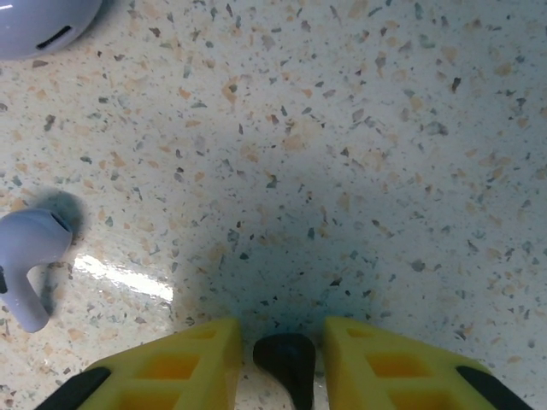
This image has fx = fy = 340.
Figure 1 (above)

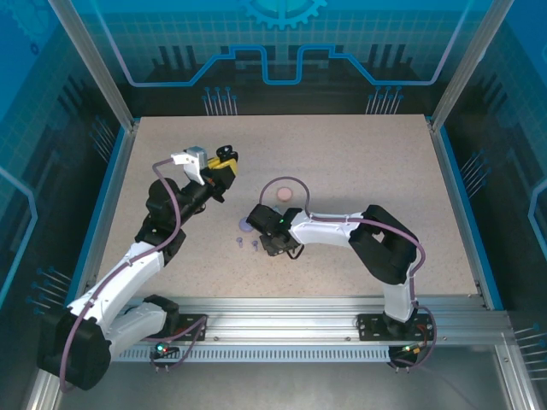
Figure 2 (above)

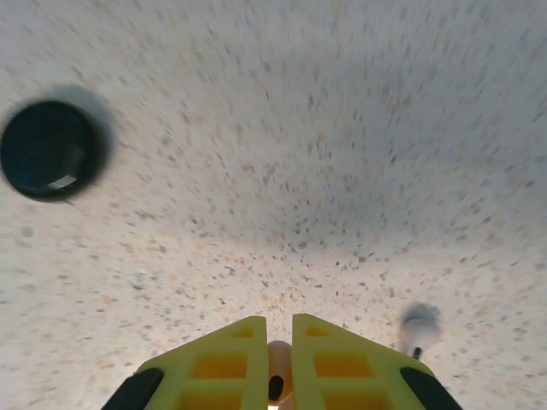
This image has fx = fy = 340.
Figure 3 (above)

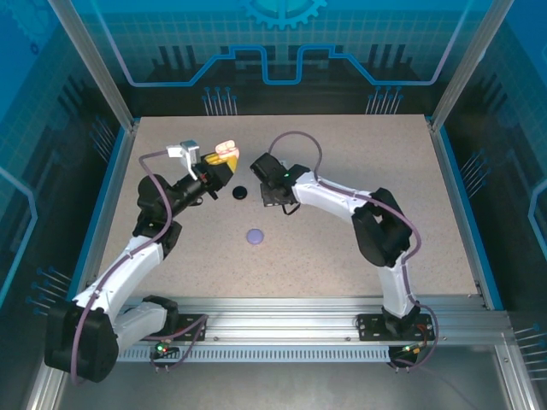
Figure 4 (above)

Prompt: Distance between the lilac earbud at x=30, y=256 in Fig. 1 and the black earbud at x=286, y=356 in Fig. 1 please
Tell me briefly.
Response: Roughly 67 millimetres.

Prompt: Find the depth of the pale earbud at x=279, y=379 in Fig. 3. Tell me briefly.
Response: Its depth is about 88 millimetres.

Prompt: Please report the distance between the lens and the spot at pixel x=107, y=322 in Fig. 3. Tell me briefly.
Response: 165 millimetres or so.

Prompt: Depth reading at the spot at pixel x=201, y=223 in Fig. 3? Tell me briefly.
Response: I'd estimate 165 millimetres.

